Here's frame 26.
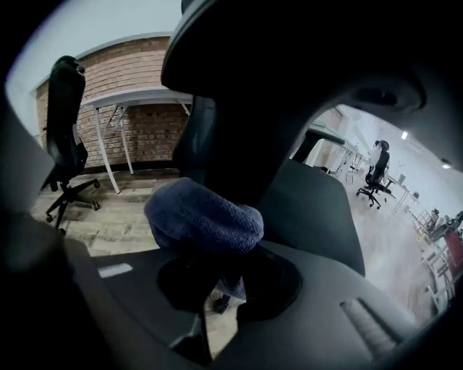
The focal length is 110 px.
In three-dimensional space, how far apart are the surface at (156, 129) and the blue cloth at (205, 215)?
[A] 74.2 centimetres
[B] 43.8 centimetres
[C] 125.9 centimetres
[C] 125.9 centimetres
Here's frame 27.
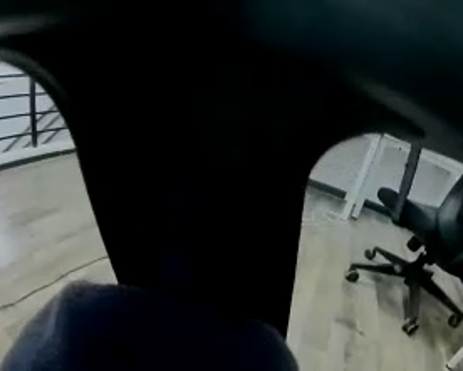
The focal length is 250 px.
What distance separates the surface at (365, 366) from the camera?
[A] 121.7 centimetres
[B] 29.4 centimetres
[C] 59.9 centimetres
[C] 59.9 centimetres
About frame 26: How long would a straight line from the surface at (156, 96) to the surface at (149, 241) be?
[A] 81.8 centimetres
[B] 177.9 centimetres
[A] 81.8 centimetres
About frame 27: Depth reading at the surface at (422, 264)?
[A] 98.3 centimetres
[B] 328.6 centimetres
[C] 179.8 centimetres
[A] 98.3 centimetres
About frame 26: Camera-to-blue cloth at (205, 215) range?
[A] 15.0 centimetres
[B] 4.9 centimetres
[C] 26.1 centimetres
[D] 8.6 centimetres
[D] 8.6 centimetres
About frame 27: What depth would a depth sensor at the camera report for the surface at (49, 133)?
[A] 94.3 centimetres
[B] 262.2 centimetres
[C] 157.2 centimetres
[B] 262.2 centimetres
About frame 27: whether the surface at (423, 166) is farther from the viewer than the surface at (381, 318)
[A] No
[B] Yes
[B] Yes
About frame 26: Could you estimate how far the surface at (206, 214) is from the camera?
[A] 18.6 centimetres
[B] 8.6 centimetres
[B] 8.6 centimetres
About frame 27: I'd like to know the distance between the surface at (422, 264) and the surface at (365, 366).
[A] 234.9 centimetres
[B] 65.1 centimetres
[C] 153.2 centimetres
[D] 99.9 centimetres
[B] 65.1 centimetres
